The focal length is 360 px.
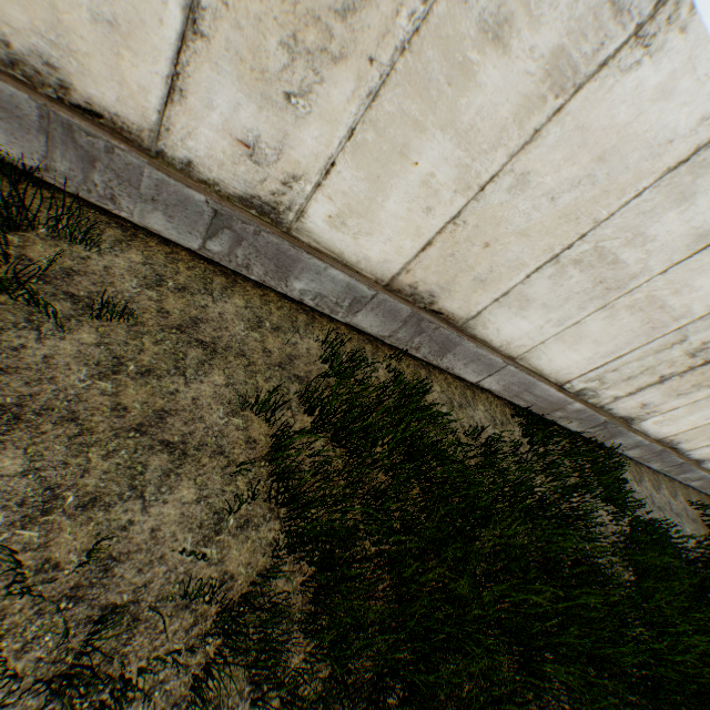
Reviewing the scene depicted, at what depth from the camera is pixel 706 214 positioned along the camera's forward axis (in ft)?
11.2

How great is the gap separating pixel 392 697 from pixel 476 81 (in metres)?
4.56

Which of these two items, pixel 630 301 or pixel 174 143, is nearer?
pixel 174 143

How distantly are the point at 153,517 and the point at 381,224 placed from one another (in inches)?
119

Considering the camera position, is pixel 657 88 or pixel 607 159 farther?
pixel 607 159

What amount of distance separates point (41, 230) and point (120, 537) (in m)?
2.55

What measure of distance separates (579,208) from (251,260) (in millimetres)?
3230

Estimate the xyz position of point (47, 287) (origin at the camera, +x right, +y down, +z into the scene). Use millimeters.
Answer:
(-2359, -514, 2721)

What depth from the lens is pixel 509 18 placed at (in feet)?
7.55

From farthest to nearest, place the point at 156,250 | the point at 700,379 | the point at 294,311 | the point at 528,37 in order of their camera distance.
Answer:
1. the point at 700,379
2. the point at 294,311
3. the point at 156,250
4. the point at 528,37

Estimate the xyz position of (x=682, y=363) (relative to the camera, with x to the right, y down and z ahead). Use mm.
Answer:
(4902, 124, 5309)

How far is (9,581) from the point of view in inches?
72.8

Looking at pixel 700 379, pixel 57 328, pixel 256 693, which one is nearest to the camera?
pixel 256 693

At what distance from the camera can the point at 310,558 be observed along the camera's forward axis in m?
2.61

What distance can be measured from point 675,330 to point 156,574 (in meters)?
6.27

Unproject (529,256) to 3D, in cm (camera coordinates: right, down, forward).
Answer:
(185, -104, 376)

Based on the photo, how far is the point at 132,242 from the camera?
11.1 ft

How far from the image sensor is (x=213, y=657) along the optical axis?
83.6 inches

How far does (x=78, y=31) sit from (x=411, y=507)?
4.62 metres

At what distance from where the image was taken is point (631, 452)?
25.6ft

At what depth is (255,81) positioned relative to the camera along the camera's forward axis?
2537 mm

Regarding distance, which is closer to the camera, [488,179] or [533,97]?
[533,97]

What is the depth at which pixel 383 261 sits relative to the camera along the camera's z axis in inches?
148
